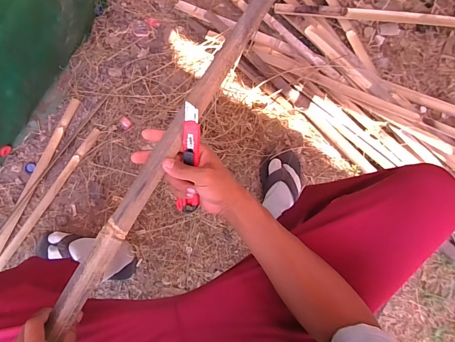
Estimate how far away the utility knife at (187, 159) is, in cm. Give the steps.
Edges: (189, 103), (187, 213)
Actual size parallel to the image plane ~ 15.1 cm
Size in the image = sqrt((189 - 187)**2 + (213 - 103)**2) = 110 px
Focal length ~ 320 px
Depth = focal length * actual size / size in the image = 320 * 15.1 / 110 = 43.9 cm
